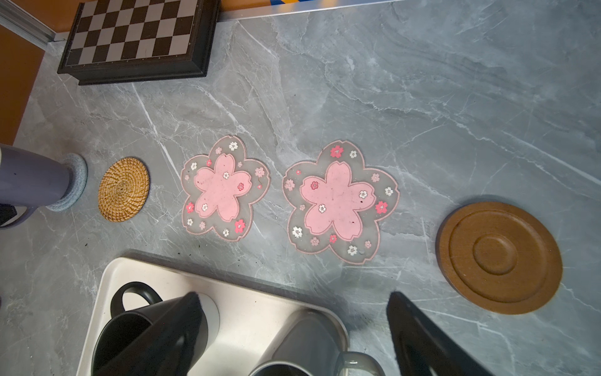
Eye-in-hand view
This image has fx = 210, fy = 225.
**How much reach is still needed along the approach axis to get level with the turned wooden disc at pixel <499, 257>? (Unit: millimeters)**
106 millimeters

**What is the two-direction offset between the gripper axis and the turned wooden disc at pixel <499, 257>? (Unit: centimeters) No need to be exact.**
23 centimeters right and 8 centimeters down

